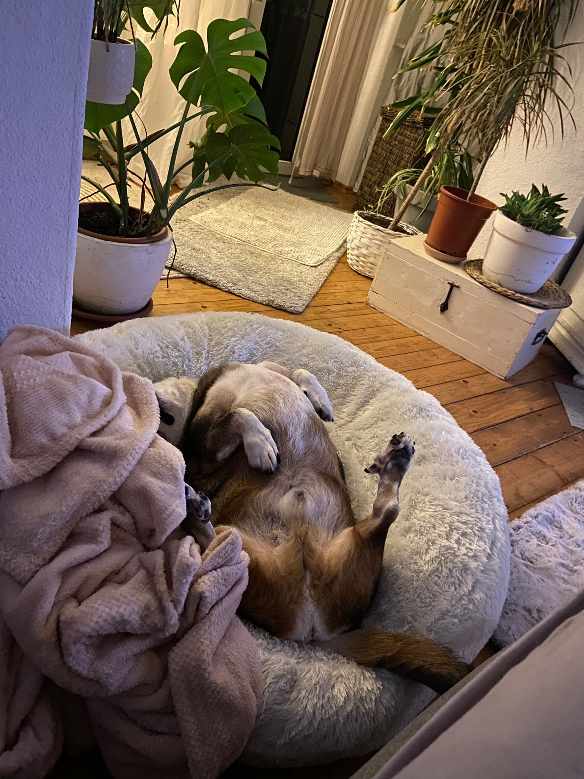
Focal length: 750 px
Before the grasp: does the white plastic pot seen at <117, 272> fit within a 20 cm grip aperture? no
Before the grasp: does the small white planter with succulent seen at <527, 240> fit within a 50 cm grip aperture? yes
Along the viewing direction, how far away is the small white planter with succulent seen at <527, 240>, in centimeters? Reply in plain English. Seen from the camera, the small white planter with succulent seen at <527, 240> lies at a depth of 193.5 cm.
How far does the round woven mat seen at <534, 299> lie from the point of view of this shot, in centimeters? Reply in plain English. Measured from the camera, the round woven mat seen at <534, 299> is 200.5 cm away.
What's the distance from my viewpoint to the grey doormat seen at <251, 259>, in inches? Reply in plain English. The range from the camera to the grey doormat seen at <251, 259> is 90.9 in.
